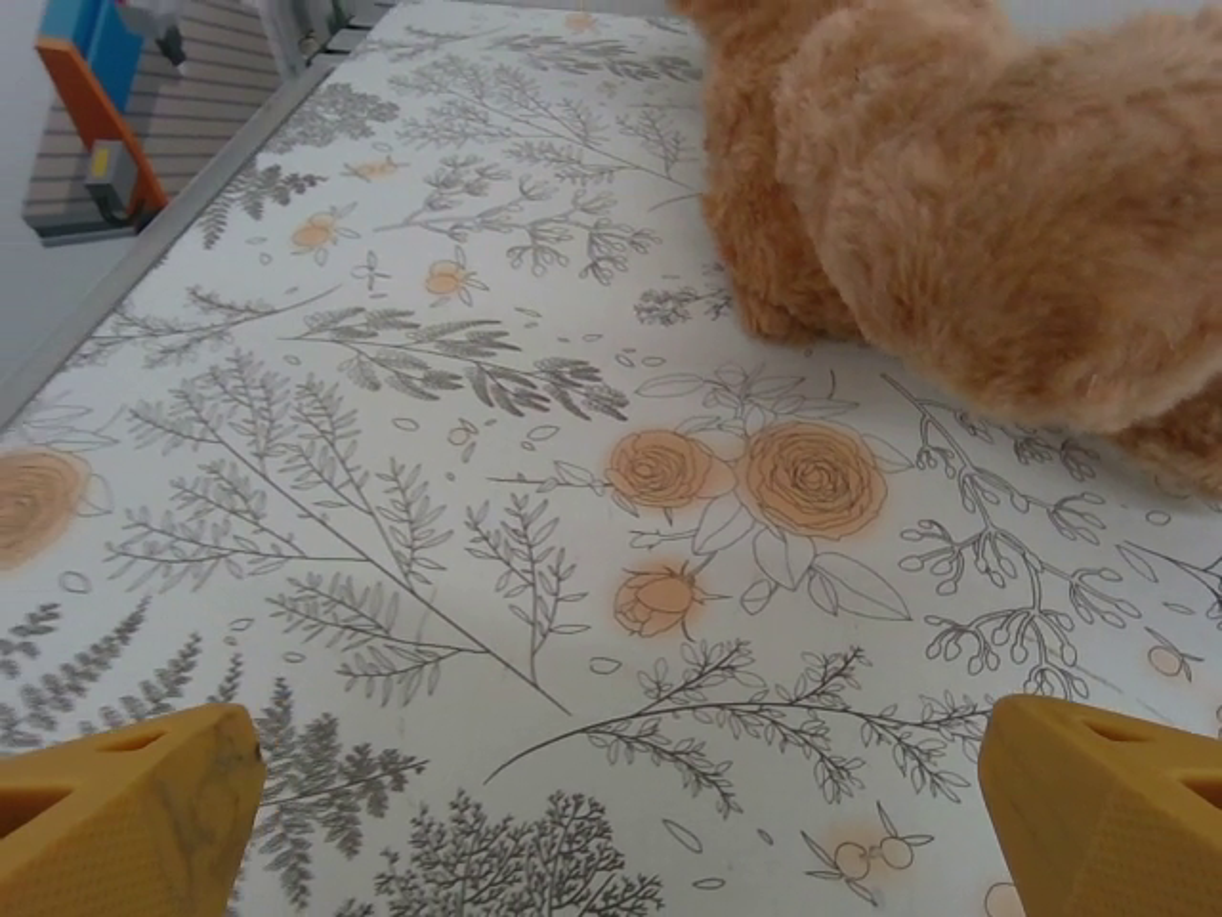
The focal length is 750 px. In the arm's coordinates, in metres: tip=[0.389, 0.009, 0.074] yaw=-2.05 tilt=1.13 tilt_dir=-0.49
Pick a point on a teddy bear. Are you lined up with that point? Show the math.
Teddy bear: pixel (955, 191)
Where the gripper would land if it went straight down: (616, 859)
Gap right in the picture ≈ 0.052 m
Gap up in the picture ≈ 0.070 m
Picture right, in the arm's axes = (cos(yaw), sin(yaw)) = (cos(-2.05), sin(-2.05)) = (-0.461, -0.887)
Picture up, in the arm's axes = (-sin(yaw), cos(yaw)) = (0.887, -0.461)
Move = gap right × picture right + gap up × picture up = 0.052 × (-0.461, -0.887) + 0.070 × (0.887, -0.461) = (0.038, -0.078) m
Target = tip + move = (0.389, 0.009) + (0.038, -0.078) = (0.427, -0.069) m
Distance to move = √(0.038² + (-0.078)²) = 0.087 m
Lined up (within 0.02 m)? 0.087 ≥ 0.02, so no
